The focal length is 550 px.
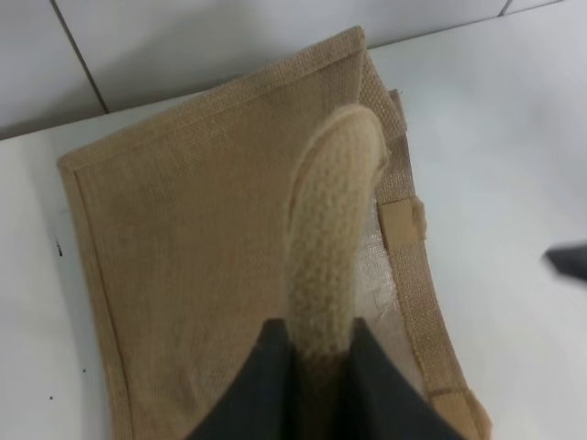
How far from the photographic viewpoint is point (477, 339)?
0.383 m

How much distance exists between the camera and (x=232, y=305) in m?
0.345

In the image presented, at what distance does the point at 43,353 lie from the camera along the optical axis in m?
0.375

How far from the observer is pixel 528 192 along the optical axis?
41.4 cm

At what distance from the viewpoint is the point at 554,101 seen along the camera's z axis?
0.436 m

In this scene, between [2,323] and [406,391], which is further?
[2,323]

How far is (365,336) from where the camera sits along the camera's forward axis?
0.109 metres

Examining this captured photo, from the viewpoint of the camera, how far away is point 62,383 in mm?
372

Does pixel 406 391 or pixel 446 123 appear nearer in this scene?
pixel 406 391

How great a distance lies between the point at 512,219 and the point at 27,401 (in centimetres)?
35.6

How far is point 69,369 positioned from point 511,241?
0.319 m

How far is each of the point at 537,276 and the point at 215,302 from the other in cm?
22.8

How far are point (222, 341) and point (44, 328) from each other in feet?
0.424

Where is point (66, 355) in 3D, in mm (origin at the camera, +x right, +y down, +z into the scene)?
(-155, 88, 376)

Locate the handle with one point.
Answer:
(330, 238)

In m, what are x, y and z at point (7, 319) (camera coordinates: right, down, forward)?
(-0.195, 0.064, 0.376)

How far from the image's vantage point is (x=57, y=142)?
0.407 metres
